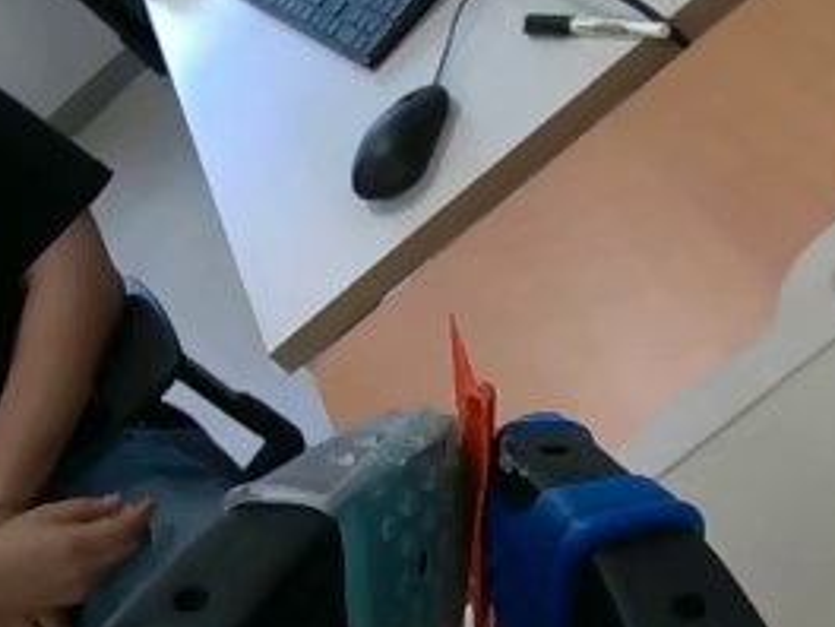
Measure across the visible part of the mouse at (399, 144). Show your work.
Physical size ≈ 9.7 cm
Opposite edges: (371, 202), (429, 86)
Size in pixels = sqrt((429 - 371)^2 + (202 - 86)^2) = 130 px
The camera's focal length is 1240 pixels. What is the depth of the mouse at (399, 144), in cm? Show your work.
Depth = focal length * physical size / size in pixels = 1240 * 9.7 / 130 = 92.5 cm
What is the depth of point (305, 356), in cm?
86.0
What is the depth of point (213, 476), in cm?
116.8
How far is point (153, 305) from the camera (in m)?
1.119
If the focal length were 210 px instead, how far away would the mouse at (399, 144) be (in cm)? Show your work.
Depth = focal length * physical size / size in pixels = 210 * 9.7 / 130 = 15.7 cm
